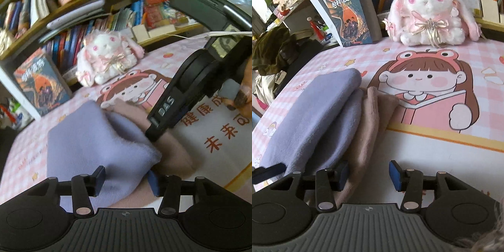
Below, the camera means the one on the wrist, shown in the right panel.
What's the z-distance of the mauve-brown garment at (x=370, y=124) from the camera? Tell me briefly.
Somewhere near 16 cm.

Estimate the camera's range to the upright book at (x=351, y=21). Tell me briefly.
Approximately 37 cm.

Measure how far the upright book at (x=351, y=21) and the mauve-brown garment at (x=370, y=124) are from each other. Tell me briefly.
Somewhere around 40 cm.

